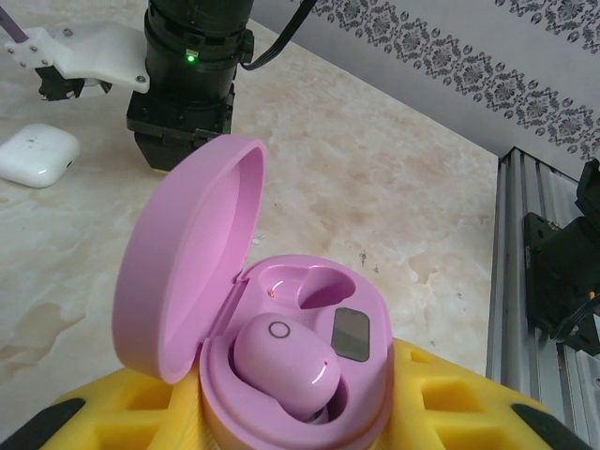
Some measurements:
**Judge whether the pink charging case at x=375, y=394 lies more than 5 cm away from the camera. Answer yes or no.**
Yes.

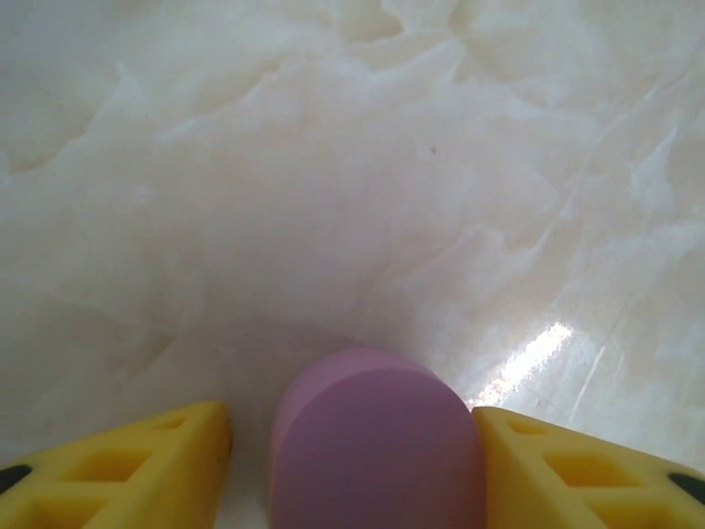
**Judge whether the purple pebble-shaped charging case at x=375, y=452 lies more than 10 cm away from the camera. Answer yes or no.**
No.

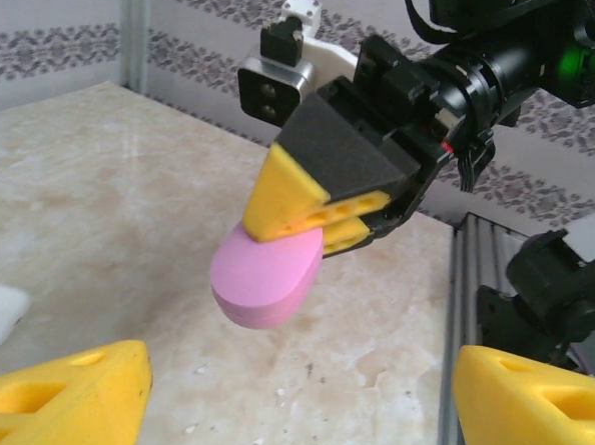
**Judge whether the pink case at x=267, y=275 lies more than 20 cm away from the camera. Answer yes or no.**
No.

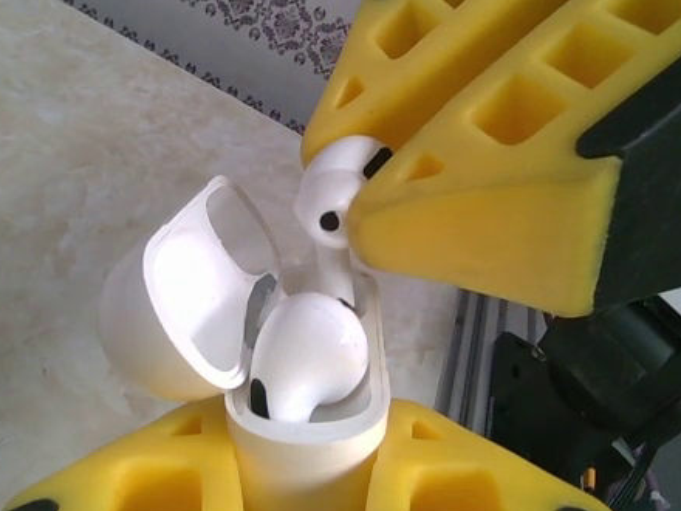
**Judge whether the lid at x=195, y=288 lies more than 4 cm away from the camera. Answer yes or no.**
Yes.

